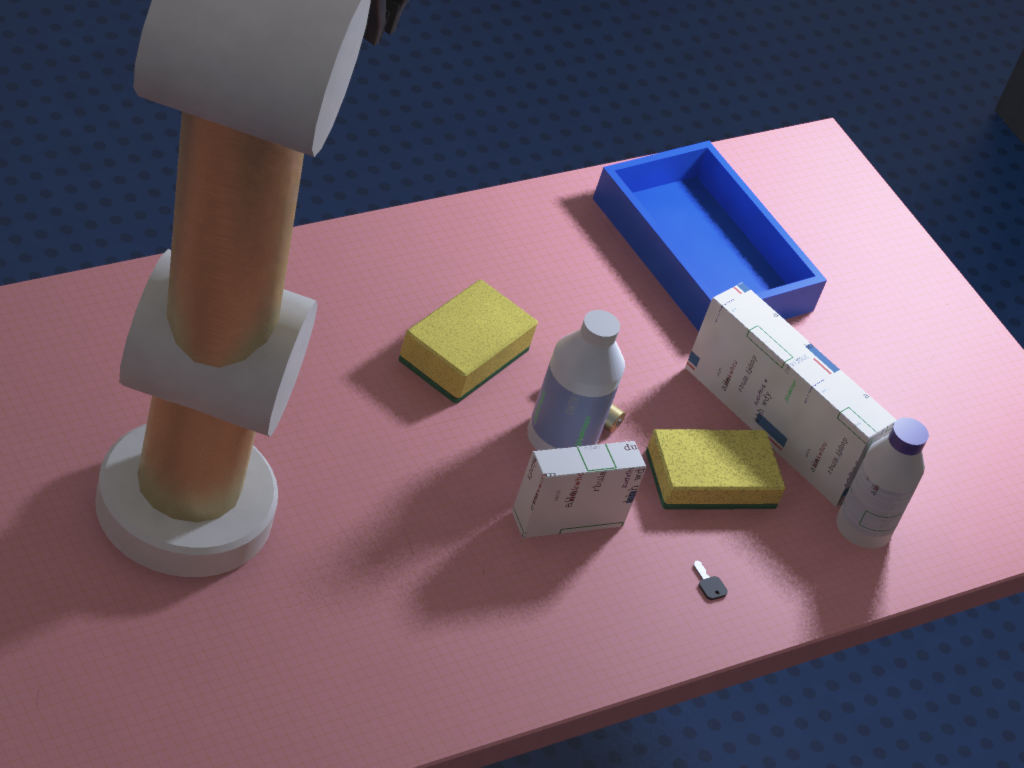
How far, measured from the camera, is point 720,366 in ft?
7.407

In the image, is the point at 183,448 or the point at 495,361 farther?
the point at 495,361

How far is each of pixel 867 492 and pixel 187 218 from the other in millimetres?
694

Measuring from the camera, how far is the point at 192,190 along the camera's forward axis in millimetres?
1693

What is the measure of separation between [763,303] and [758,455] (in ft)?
0.445

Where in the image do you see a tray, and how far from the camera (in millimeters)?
(705, 232), 2420 millimeters

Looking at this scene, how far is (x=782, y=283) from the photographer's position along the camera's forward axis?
2.395m

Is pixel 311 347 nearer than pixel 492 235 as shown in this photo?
Yes

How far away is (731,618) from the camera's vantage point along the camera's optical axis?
2.105 metres

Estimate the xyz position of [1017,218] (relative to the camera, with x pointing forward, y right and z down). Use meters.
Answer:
(3.805, 0.735, -0.241)

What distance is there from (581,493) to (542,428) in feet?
0.312

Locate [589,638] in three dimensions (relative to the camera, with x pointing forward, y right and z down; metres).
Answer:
(2.057, 0.061, 0.200)

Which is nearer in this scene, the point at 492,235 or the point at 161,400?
the point at 161,400

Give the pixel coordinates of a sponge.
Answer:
(715, 469)

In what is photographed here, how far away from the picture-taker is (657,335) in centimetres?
231.4

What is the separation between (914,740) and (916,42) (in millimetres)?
1363

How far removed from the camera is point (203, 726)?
191.6 centimetres

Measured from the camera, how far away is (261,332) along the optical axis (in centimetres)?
184.8

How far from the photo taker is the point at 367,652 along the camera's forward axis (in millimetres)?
1998
